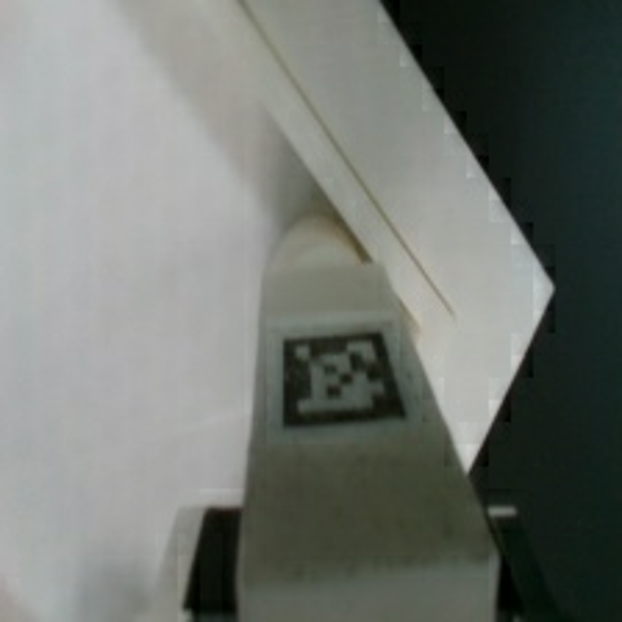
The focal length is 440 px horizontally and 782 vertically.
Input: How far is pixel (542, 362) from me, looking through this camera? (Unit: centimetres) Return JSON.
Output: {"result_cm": 15.2}
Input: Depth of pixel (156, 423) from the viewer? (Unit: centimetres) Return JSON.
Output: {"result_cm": 14.2}
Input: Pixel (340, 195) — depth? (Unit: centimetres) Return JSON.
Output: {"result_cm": 11.0}
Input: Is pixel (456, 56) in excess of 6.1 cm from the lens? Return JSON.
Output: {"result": true}
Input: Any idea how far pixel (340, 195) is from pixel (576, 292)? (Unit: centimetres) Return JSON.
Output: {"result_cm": 9.3}
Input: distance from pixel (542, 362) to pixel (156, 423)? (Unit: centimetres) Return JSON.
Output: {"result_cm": 13.1}
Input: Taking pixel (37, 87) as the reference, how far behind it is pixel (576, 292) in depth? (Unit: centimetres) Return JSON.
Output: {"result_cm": 2.5}
